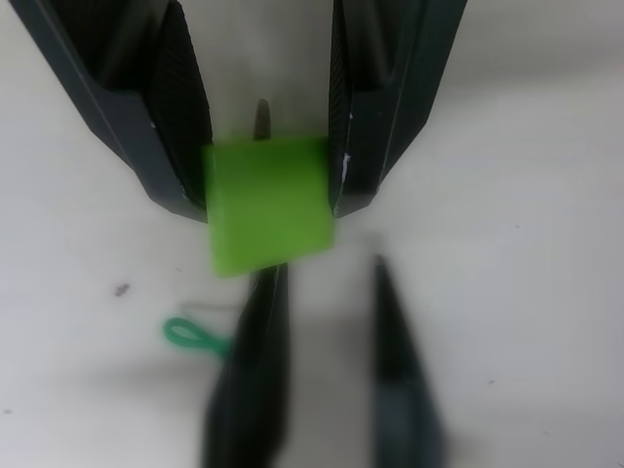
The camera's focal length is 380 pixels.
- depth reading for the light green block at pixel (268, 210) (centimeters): 8.2
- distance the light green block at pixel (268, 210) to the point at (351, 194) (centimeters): 1.8
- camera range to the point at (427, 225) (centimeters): 10.2
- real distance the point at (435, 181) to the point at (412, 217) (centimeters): 1.1
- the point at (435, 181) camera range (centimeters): 9.9
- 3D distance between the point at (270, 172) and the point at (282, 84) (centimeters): 2.5
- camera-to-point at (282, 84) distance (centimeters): 9.0
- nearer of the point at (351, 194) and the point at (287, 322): point at (351, 194)
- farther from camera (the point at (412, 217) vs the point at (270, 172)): point at (412, 217)
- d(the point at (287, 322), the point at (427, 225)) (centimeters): 4.6
